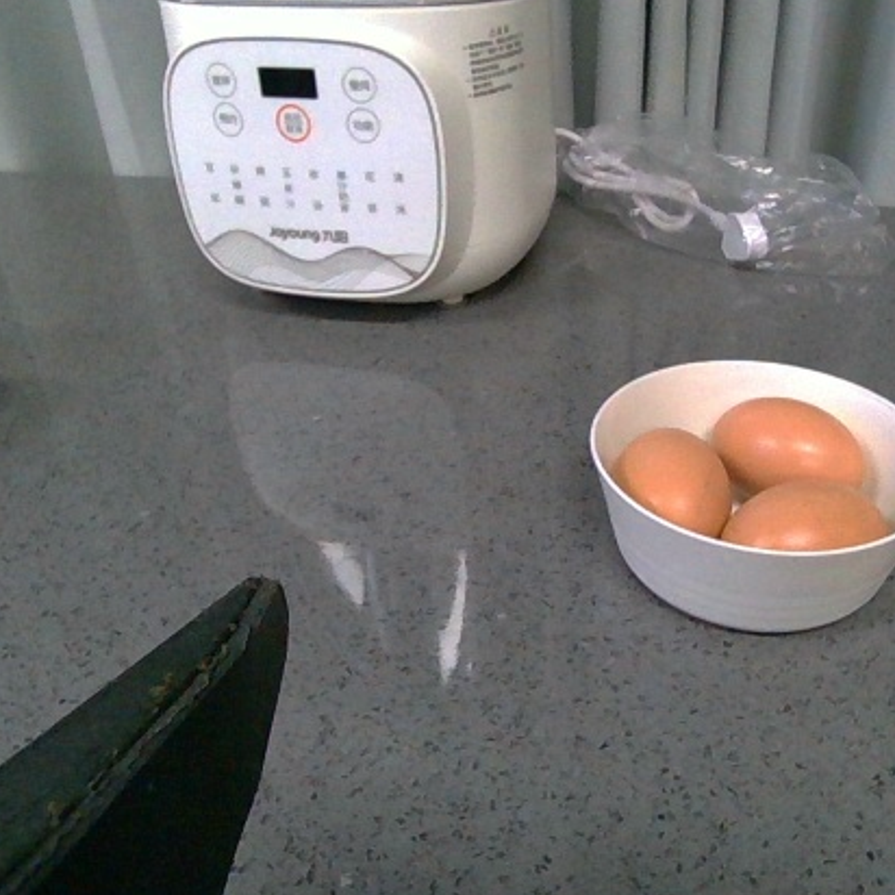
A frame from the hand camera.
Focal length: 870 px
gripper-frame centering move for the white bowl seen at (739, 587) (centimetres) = 4.9 to the right / 10.9 down
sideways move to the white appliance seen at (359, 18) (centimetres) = 9.9 to the left
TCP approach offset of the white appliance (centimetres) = 36.3
